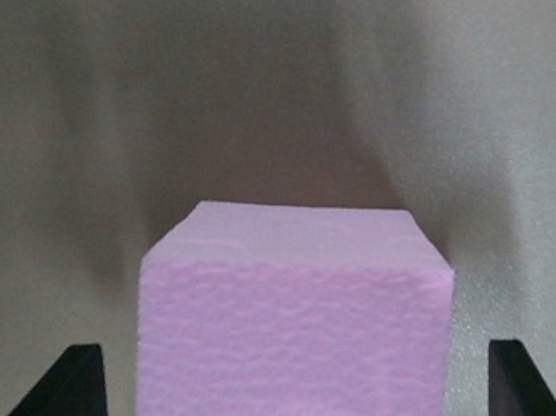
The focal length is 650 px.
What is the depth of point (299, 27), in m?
0.182
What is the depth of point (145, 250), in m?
0.183
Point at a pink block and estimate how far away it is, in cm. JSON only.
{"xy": [294, 322], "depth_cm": 12.5}
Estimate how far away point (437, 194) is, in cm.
18.4
